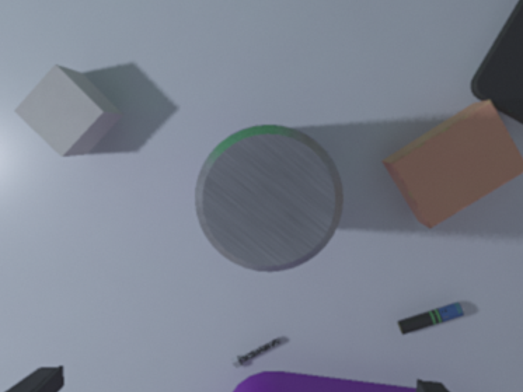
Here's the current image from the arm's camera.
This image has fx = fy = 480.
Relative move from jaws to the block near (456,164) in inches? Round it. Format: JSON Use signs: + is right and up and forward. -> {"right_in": 5, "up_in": 2, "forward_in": 8}
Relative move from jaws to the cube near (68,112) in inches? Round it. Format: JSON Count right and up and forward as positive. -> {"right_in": -5, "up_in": 3, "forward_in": 7}
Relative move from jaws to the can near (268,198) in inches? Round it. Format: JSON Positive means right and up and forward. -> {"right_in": 0, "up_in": 1, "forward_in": 4}
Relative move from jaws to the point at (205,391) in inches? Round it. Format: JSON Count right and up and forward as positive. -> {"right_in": -2, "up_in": -5, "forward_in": 9}
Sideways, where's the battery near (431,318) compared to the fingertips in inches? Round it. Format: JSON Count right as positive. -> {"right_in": 4}
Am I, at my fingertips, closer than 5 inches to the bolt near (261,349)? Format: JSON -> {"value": false}
